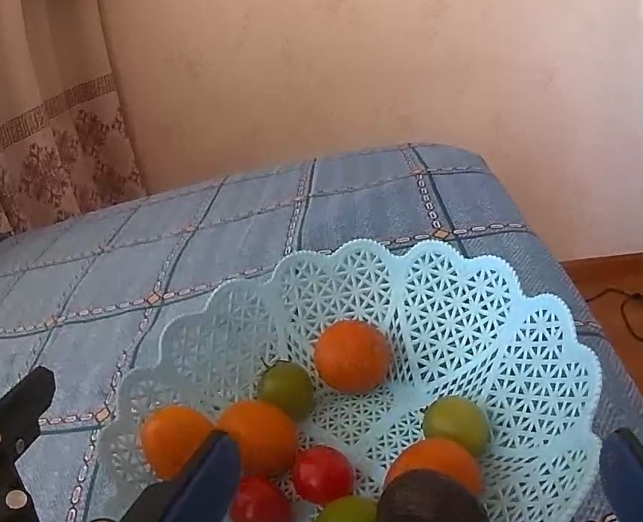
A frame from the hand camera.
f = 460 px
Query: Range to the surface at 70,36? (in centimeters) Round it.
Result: Close to 101 cm.
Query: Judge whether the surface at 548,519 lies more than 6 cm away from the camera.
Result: Yep
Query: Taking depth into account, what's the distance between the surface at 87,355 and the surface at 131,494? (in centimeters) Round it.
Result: approx 21 cm
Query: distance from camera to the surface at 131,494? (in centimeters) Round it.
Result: Estimated at 16 cm.
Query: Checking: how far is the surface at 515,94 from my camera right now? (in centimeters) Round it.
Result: The surface at 515,94 sits about 111 cm away.
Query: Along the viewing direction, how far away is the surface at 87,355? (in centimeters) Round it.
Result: About 34 cm.
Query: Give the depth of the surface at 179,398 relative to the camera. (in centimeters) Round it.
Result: Close to 22 cm.
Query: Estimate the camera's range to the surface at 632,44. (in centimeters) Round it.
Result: The depth is 97 cm.
